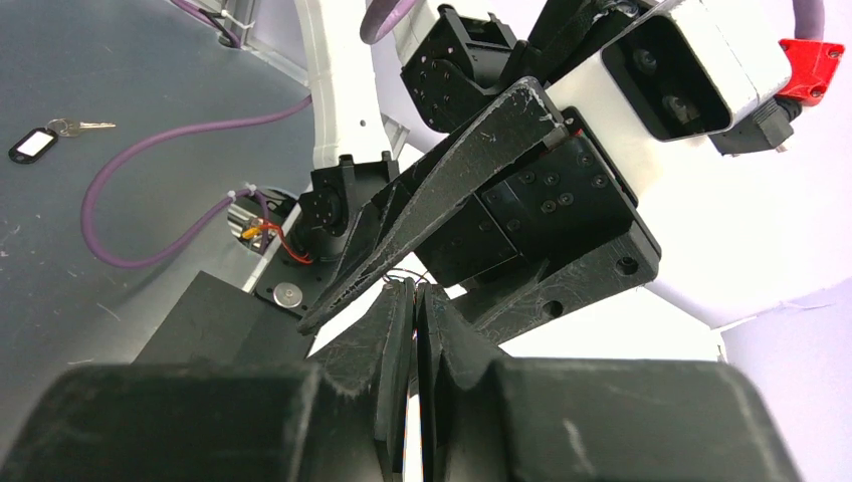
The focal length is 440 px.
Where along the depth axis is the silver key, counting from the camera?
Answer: 0.44 m
